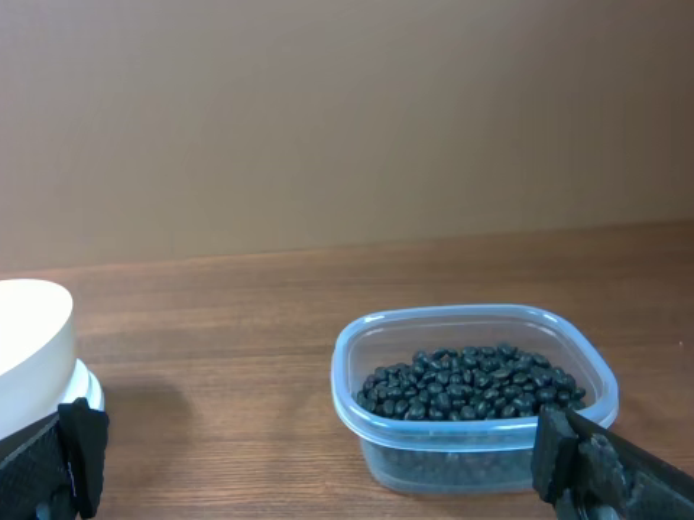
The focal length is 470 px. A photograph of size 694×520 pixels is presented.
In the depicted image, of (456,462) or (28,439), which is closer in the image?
(28,439)

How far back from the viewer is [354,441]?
0.33 meters

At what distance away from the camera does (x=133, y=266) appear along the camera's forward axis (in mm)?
618

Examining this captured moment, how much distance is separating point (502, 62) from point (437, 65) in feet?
0.24

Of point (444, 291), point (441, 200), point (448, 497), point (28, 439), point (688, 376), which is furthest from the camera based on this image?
point (441, 200)

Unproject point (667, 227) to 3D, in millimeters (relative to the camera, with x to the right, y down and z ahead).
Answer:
(412, -42, 624)

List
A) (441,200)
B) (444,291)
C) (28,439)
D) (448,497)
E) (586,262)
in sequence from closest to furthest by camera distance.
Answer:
1. (28,439)
2. (448,497)
3. (444,291)
4. (586,262)
5. (441,200)

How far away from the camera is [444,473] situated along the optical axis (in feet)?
0.88

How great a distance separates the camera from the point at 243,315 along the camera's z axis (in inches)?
19.33

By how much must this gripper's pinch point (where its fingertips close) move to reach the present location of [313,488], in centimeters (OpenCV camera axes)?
(-1.6, 11.2, 20.3)

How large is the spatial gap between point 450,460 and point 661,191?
538mm

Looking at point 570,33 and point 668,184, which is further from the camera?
point 668,184

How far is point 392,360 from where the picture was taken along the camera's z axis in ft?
1.13

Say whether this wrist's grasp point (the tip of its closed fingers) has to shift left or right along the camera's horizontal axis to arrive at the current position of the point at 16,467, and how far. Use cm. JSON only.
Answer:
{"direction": "left", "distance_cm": 4.5}

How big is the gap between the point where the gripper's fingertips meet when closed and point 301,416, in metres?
0.28

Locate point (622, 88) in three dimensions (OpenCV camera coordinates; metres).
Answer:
(0.321, -0.200, 0.562)

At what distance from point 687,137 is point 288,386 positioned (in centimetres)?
56.6

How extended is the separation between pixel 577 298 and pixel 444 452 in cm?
29.6

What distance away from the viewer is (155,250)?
0.63 metres

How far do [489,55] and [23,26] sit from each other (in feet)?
1.72

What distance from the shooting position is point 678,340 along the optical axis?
16.35 inches

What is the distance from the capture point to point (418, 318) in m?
0.34

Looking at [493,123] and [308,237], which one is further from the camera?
[308,237]

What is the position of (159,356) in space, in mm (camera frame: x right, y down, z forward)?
(-178, 91, 435)

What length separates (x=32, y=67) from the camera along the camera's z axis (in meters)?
0.52

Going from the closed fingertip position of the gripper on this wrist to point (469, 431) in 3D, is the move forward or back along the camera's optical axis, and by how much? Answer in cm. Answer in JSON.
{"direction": "forward", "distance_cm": 14.7}

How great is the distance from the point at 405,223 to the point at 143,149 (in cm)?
34.5
